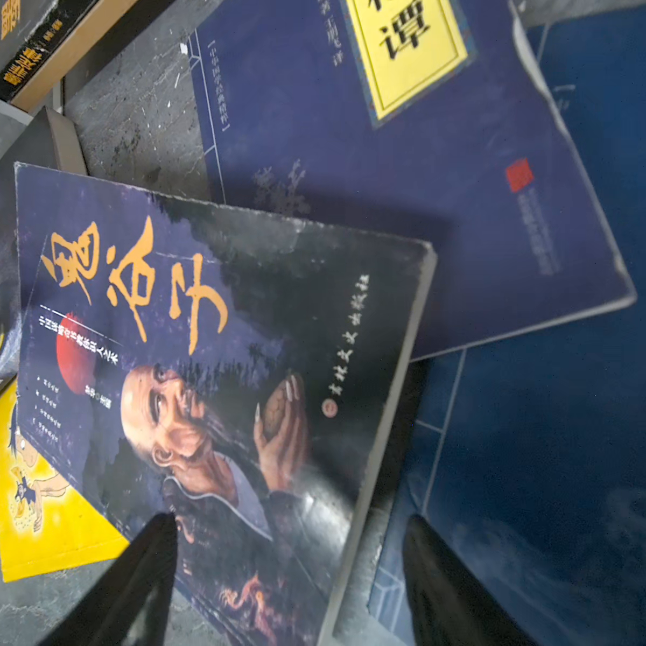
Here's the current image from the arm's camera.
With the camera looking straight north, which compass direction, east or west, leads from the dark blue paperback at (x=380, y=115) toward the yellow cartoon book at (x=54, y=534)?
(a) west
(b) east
(a)
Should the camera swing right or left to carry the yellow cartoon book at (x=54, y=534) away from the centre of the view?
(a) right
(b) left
(a)
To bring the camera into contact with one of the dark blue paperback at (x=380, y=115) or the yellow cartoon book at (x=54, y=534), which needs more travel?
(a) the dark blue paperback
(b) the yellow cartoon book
(b)
